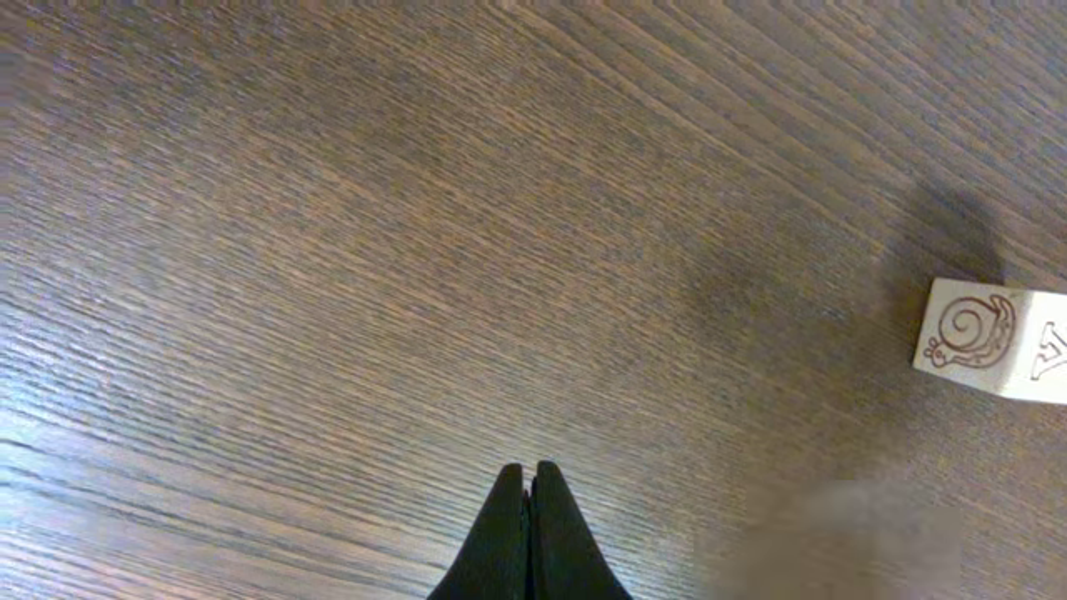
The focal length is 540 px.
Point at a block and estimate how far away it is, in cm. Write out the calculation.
Location: (994, 327)
Edge pixels: (988, 392), (1002, 286)
Size in the image = sqrt((1002 - 988)^2 + (392 - 286)^2) = 107 px
Physical size ≈ 3.0 cm
Distance = focal length * physical size / size in the image = 540 * 3.0 / 107 = 15.1 cm
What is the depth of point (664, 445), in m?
0.17
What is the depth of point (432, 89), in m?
0.14
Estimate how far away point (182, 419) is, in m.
0.14
